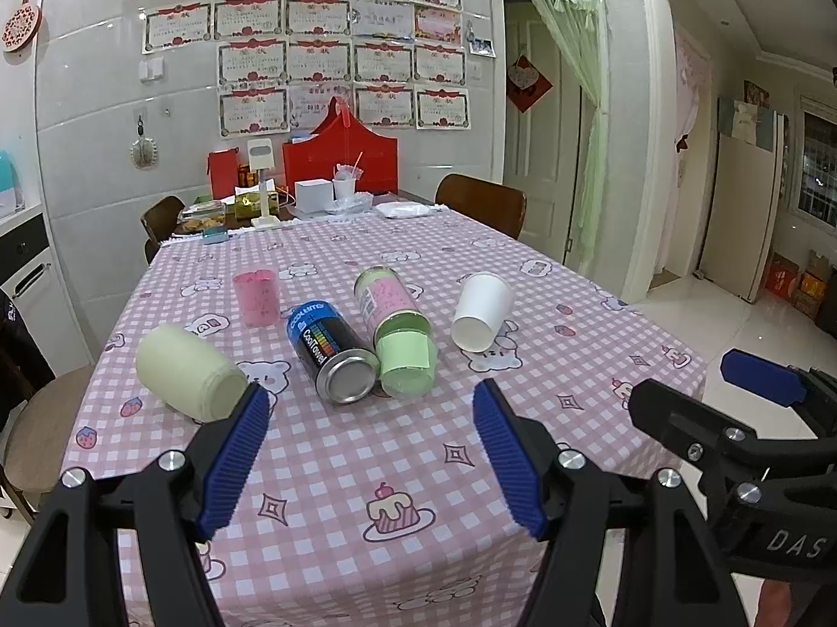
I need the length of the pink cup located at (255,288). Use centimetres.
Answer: Approximately 8.0 centimetres
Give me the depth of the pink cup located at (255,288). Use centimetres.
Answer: Approximately 45.6 centimetres
